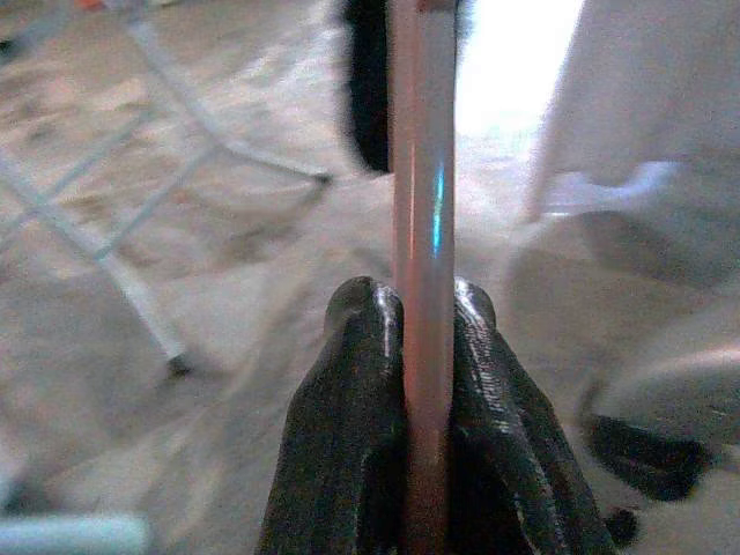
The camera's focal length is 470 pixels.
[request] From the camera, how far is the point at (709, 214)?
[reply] 90.4 cm.
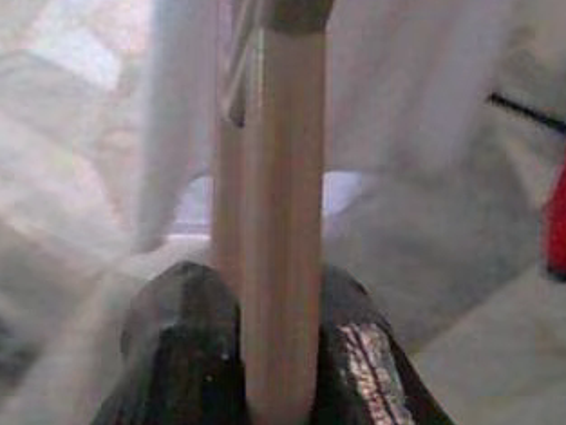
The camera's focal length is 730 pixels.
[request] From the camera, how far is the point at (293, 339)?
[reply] 6.6 cm.
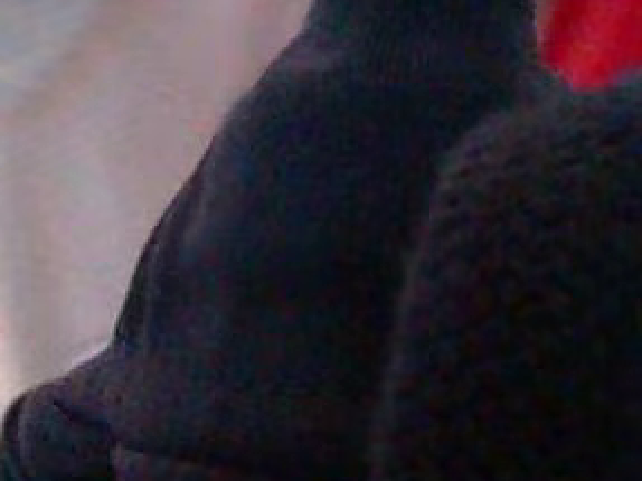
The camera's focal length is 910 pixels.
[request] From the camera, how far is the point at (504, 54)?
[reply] 7.9 cm.
